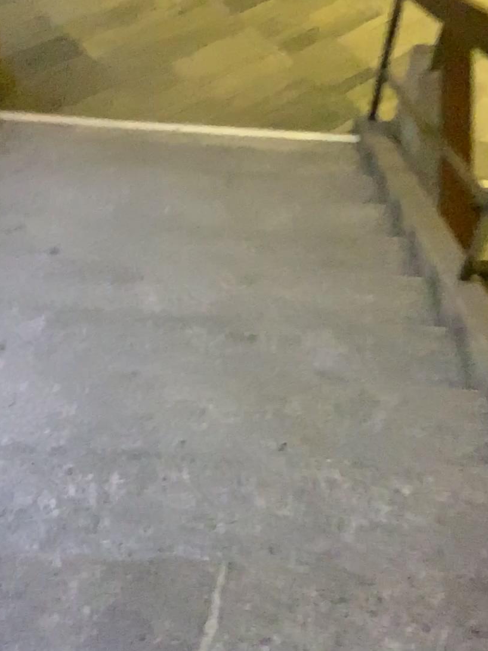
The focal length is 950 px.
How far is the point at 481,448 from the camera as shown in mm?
2303

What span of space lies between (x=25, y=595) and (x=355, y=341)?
1.33m

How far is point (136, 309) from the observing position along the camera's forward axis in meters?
2.79

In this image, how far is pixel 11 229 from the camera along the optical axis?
326 cm

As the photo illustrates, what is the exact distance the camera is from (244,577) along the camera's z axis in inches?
70.6

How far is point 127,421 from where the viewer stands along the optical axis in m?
2.24

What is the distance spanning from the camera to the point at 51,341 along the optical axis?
2.57 meters

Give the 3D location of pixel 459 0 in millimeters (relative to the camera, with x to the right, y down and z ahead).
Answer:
(674, -1017, 2955)

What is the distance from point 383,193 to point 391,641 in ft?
8.10

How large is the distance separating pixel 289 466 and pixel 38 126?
2.79 meters

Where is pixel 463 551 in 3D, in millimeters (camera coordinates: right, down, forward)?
(446, 459, 1944)

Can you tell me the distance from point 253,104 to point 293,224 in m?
1.49

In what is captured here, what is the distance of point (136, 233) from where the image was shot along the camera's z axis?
3.31 m

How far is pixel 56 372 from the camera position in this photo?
2.42m

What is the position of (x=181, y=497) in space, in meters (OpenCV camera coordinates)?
(-0.13, 0.37, 2.02)

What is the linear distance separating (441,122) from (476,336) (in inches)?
57.3

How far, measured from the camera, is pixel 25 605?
1695mm
